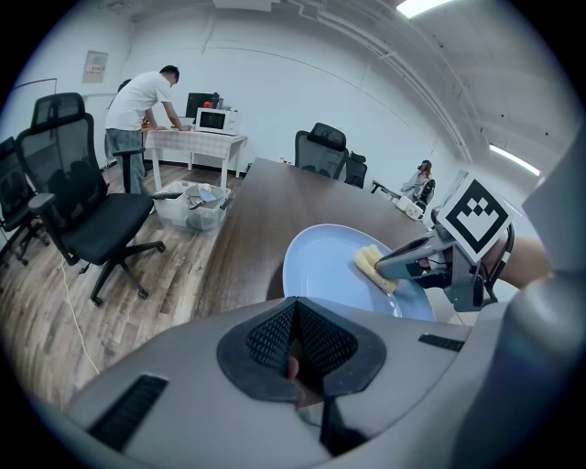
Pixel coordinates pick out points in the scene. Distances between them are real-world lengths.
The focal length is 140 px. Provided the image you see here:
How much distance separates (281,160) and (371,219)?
2303 mm

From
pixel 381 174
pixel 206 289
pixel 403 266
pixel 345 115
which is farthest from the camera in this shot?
pixel 381 174

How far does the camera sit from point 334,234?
253mm

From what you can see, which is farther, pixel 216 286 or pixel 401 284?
pixel 401 284

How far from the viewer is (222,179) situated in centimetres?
144.4

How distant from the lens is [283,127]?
6.639 feet

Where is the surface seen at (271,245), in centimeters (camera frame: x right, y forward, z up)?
(-3.6, 21.2, -2.2)

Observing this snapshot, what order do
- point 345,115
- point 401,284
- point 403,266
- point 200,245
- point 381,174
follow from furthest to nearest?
point 381,174 → point 345,115 → point 200,245 → point 401,284 → point 403,266

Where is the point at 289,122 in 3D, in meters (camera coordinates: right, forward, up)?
(-0.081, 1.981, 1.831)

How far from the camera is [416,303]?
6.80 inches

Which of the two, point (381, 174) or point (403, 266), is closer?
point (403, 266)

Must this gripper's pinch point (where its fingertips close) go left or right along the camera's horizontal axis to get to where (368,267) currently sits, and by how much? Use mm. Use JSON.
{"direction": "right", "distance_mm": 115}

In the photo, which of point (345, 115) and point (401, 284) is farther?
point (345, 115)

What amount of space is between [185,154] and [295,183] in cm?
287.2

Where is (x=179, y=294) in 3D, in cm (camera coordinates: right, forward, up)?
(-76.0, 70.7, -41.9)

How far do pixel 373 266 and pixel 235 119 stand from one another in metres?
1.736

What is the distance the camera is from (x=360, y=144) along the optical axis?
228.7cm

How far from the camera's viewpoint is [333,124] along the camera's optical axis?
2058 millimetres

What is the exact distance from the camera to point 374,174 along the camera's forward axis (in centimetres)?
266.3

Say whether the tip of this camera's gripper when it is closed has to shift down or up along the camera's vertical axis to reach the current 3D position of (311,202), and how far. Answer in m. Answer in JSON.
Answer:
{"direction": "up", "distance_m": 0.133}

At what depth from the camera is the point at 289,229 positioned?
258 millimetres

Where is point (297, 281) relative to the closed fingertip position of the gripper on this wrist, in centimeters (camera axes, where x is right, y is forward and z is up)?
(-0.5, 5.3, -0.9)

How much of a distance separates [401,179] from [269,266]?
394.3cm

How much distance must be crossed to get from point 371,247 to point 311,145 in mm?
1186

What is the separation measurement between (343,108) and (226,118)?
202.8 cm

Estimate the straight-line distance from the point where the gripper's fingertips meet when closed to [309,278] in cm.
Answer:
7.2

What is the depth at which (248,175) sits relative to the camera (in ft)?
1.342
